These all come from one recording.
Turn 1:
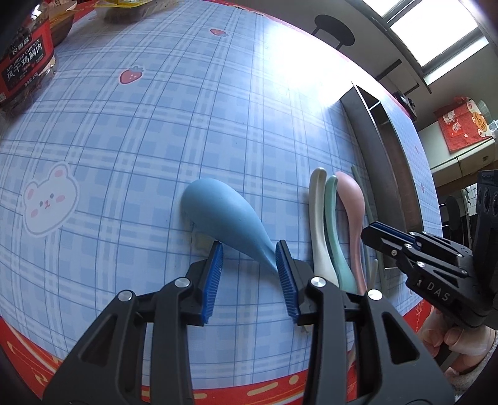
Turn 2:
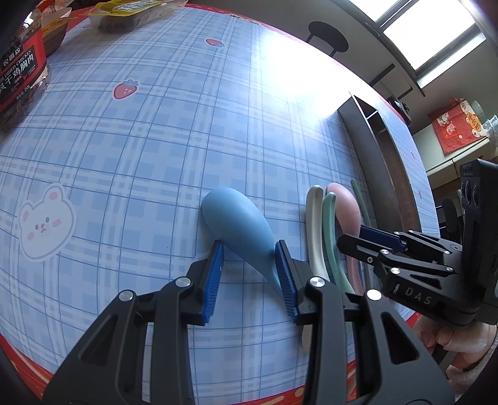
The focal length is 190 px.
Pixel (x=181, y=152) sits 14 cm from the camera.
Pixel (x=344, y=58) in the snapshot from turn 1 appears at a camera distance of 37 cm.
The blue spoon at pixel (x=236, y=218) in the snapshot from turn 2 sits 12 cm from the camera.
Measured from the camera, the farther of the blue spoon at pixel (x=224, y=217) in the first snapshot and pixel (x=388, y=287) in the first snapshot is pixel (x=388, y=287) in the first snapshot.
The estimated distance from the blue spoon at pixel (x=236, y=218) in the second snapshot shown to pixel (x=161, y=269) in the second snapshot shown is 6 cm.
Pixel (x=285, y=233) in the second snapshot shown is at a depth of 15 cm.
